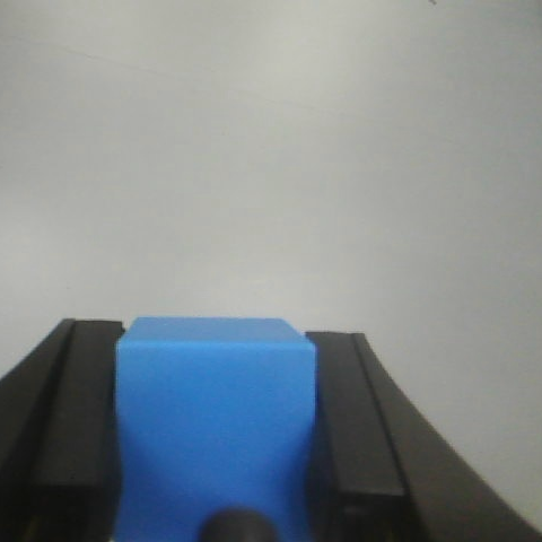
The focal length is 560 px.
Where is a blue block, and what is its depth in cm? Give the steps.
Location: (217, 436)
Endpoints: (117, 429), (311, 430)
Apparent size = √((311 − 117)² + (430 − 429)²) = 194 px
True size ≈ 3.1 cm
Depth = focal length × true size ÷ apparent size = 560 × 3.1 ÷ 194 = 8.9 cm
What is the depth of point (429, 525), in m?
0.063
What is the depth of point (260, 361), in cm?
9.0
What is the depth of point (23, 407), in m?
0.081
